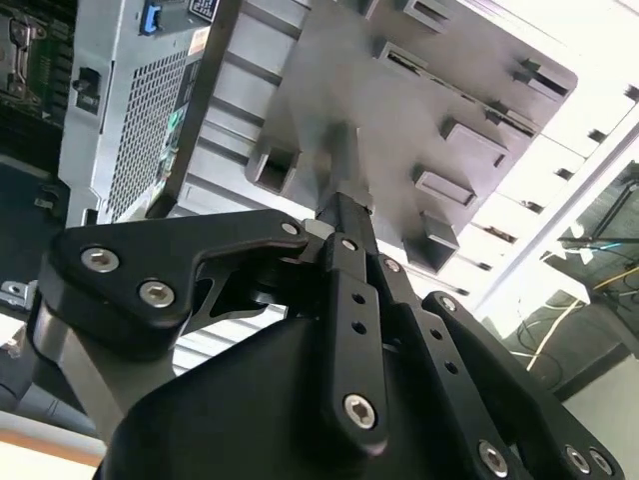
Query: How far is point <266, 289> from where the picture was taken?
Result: 11.4 cm.
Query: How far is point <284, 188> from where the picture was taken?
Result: 33.4 cm.
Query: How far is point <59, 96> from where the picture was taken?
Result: 32.4 cm.
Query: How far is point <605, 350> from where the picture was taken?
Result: 158.2 cm.
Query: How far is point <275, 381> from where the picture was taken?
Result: 7.2 cm.
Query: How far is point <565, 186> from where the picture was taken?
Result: 37.1 cm.
